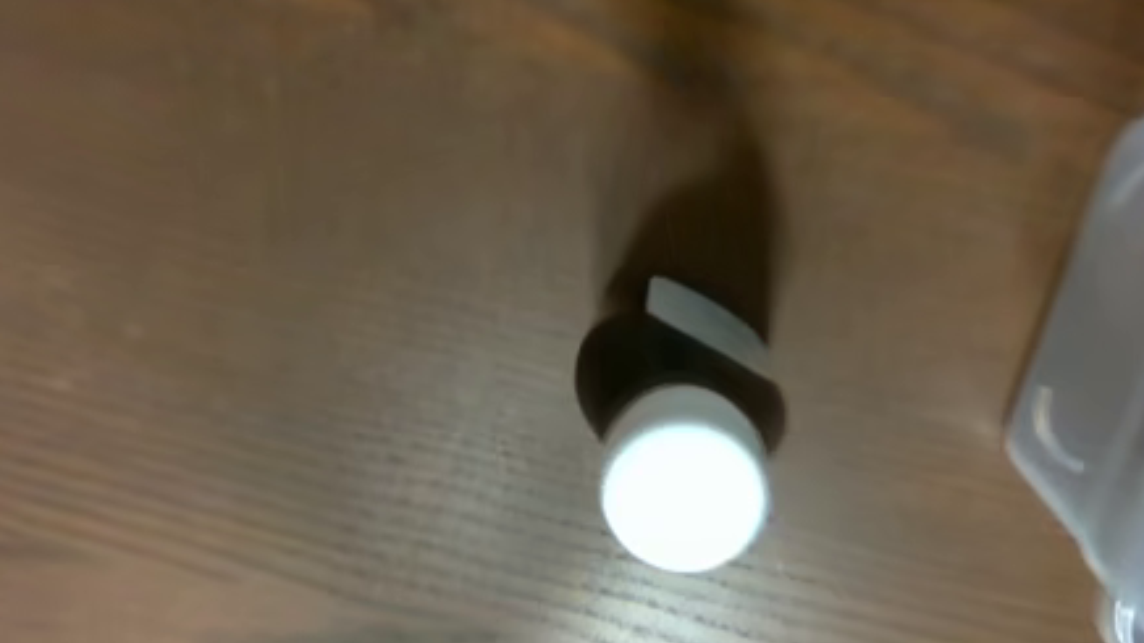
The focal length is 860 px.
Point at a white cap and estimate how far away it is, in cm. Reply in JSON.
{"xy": [683, 484], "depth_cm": 14.9}
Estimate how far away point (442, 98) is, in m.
0.235
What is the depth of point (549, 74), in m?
0.233
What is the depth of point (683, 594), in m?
0.280
